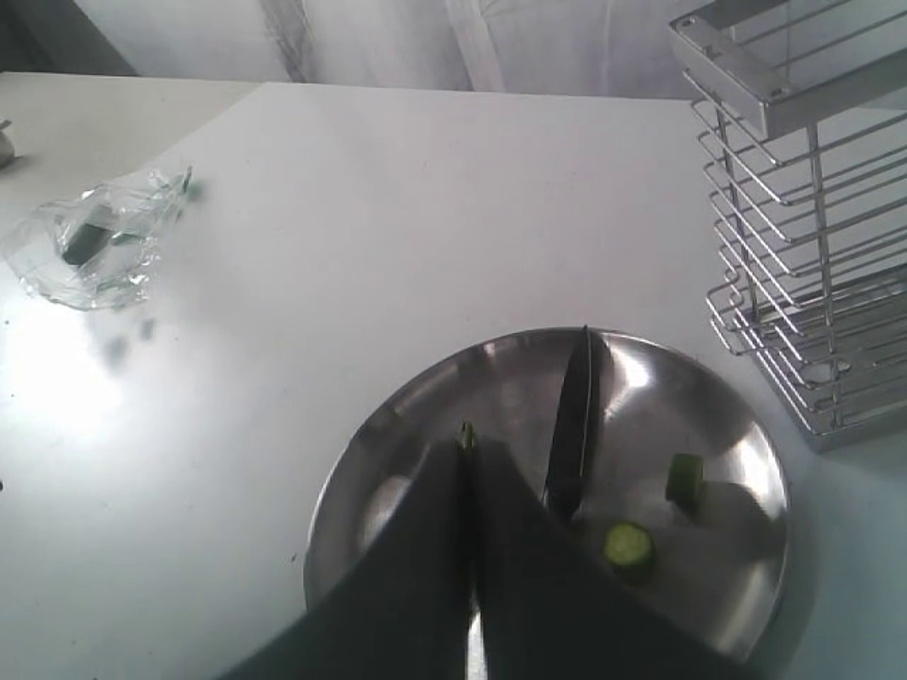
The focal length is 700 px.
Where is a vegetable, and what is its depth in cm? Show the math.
Position in the image: (628, 541)
Endpoints: (604, 553), (655, 553)
Size in pixels = 655 - 604 = 51 px
True size ≈ 2.4 cm
Distance from the camera = focal length * true size / size in pixels = 700 * 2.4 / 51 = 32.9 cm
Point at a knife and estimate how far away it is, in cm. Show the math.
Position in the image: (574, 438)
Endpoints: (555, 421), (597, 428)
Size in pixels = sqrt((597 - 555)^2 + (428 - 421)^2) = 43 px
True size ≈ 2.7 cm
Distance from the camera = focal length * true size / size in pixels = 700 * 2.7 / 43 = 44.0 cm
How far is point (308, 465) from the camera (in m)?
0.476
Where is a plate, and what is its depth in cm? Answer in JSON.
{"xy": [716, 584], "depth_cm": 33.0}
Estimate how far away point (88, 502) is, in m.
0.517
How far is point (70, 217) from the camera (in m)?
0.967
